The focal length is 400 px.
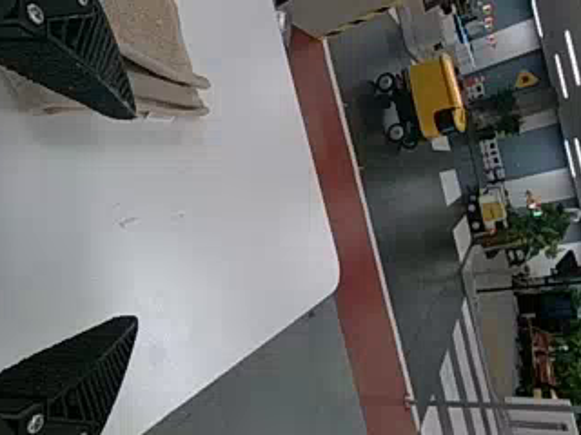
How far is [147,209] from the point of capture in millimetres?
298

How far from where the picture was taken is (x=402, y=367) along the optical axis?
3154mm

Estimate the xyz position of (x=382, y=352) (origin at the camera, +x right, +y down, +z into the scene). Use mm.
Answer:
(669, 988, 2872)

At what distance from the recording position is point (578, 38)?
7.727 m

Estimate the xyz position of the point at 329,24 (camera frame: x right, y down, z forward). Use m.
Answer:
(0.268, -1.332, 2.696)

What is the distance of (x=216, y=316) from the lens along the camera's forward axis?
0.337 metres

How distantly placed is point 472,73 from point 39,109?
42.746 ft

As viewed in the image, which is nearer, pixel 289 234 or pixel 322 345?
pixel 289 234

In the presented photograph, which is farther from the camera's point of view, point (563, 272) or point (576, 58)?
point (576, 58)

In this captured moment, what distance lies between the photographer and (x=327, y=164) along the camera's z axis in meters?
2.740

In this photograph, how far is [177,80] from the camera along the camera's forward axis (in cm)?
31.1

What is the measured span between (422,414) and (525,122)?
1226.2cm

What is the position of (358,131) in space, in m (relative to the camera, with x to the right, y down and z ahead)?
(0.586, -0.743, 3.389)

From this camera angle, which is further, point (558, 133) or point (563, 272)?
point (558, 133)

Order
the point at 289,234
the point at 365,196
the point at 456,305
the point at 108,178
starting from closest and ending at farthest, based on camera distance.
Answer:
the point at 108,178 → the point at 289,234 → the point at 365,196 → the point at 456,305

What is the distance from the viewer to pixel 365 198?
3228mm

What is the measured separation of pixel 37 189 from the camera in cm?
23.3

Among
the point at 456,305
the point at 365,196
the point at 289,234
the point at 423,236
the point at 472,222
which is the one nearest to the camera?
the point at 289,234

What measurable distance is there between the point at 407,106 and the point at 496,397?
492.6cm

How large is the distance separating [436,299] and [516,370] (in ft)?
20.795

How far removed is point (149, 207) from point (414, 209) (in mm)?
4468

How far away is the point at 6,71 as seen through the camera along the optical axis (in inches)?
8.87

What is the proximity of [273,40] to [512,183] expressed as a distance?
14017 mm
